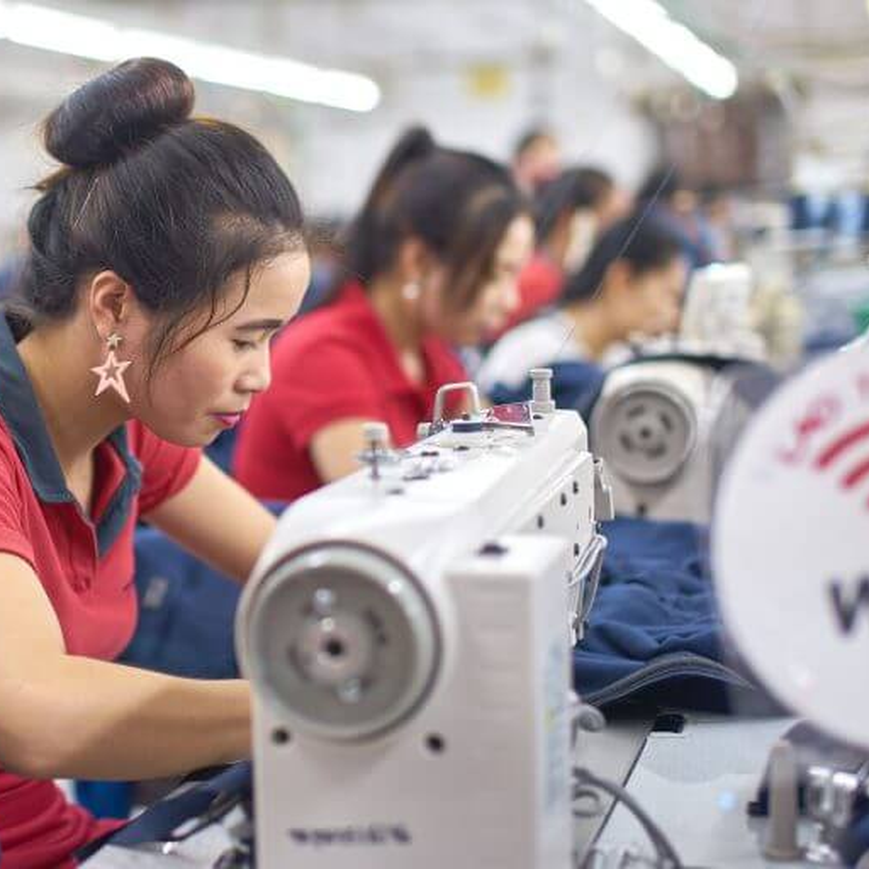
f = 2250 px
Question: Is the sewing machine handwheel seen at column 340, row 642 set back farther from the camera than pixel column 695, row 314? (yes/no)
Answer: no

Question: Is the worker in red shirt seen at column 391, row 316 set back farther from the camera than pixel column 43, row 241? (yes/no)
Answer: yes

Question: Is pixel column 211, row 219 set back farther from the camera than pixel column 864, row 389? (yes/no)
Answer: yes

